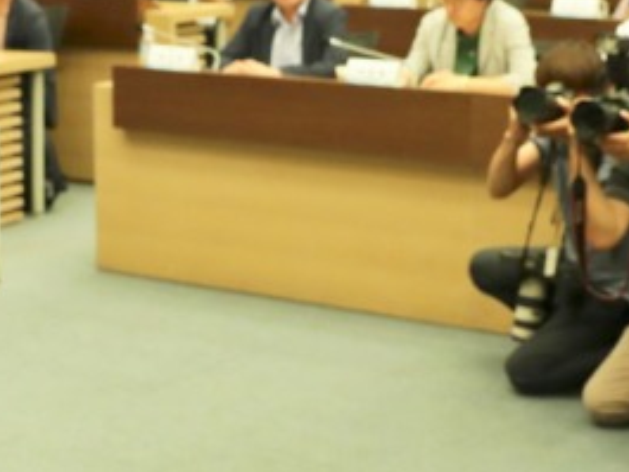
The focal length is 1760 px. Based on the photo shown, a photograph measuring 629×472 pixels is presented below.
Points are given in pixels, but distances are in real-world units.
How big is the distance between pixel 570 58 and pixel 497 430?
87cm

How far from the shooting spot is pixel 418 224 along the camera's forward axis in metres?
4.97

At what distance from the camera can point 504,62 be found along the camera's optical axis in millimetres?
5277

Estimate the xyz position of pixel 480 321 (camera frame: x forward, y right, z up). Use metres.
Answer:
(4.90, 0.46, -0.24)

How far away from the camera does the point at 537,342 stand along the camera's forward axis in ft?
14.2

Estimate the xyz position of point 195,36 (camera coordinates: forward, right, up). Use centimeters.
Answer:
(724, -49, 82)

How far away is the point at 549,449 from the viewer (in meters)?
3.93

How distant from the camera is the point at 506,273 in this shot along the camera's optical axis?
4586 millimetres

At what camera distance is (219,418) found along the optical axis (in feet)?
13.6

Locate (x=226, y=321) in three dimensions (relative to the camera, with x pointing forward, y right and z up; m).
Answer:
(5.01, -0.25, -0.24)

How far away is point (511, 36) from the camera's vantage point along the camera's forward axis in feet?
17.2

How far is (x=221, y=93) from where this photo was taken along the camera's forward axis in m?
5.27

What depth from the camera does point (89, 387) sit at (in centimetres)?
438

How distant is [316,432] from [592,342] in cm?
75
